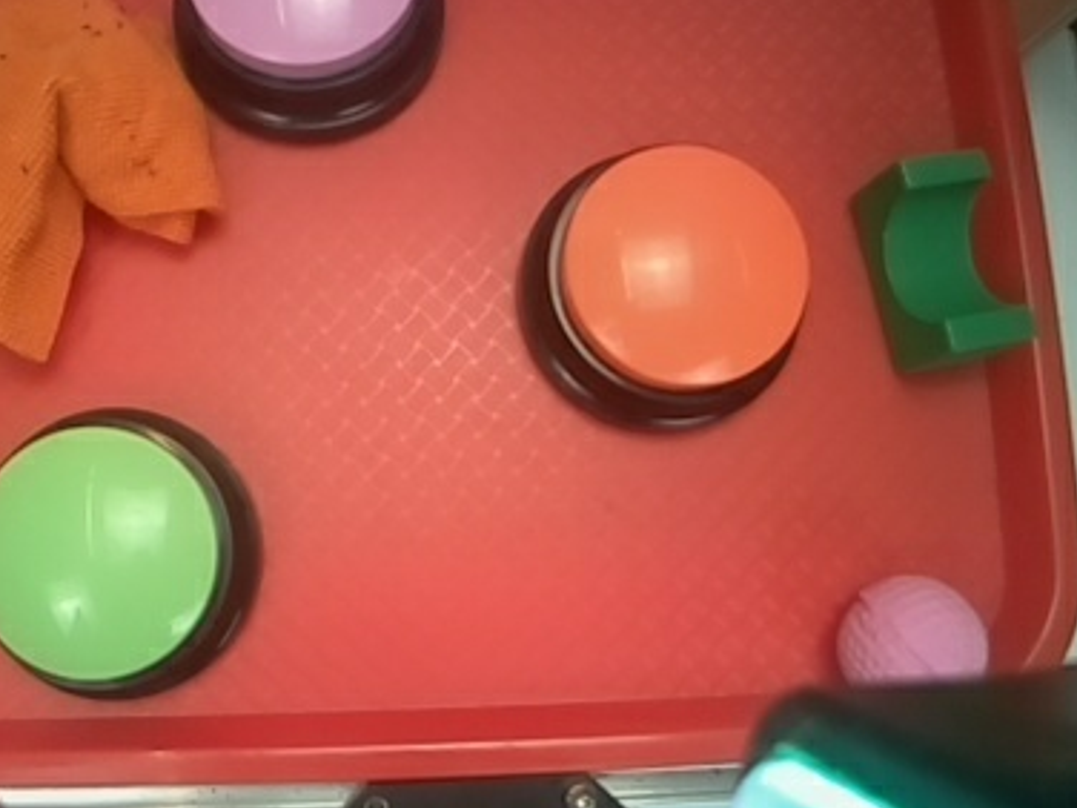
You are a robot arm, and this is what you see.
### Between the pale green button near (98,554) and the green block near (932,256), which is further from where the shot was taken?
The green block is further.

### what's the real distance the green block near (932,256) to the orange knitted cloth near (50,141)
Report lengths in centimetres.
My estimate is 27.5 centimeters.

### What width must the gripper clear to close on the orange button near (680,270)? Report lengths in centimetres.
My estimate is 7.4 centimeters.

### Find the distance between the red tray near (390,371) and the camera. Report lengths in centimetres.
It's roughly 30.2 centimeters from the lens.

